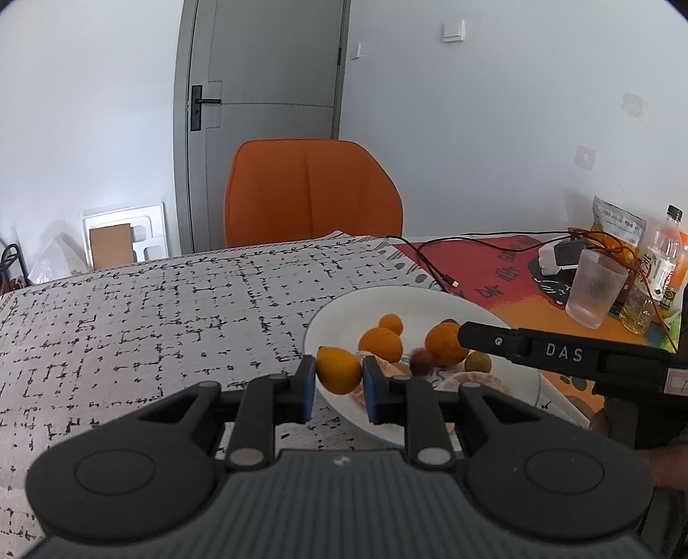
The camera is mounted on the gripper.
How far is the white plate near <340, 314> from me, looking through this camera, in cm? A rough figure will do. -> approximately 30 cm
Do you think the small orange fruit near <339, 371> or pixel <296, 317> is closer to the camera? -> the small orange fruit near <339, 371>
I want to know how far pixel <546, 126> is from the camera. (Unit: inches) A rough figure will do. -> approximately 25 in
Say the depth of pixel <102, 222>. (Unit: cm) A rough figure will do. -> approximately 124 cm
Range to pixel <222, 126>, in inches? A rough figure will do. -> approximately 53 in
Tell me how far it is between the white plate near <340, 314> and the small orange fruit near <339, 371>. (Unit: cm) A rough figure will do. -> approximately 16 cm
